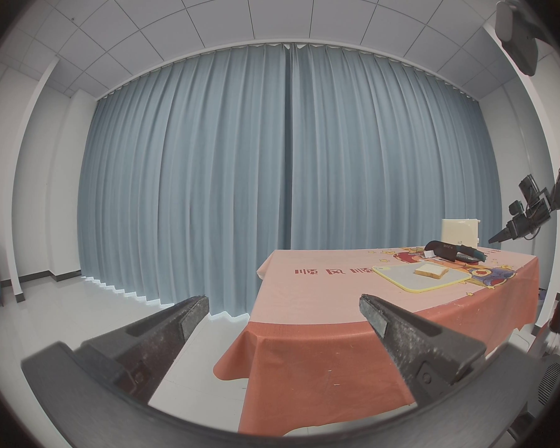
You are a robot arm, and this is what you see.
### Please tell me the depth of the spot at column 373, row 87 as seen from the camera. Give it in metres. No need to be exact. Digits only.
1.2

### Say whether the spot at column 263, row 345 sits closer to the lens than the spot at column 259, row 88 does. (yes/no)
Yes.

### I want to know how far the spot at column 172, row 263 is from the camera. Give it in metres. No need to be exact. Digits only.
1.3

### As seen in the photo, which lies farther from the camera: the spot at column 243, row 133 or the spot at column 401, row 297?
spot at column 243, row 133

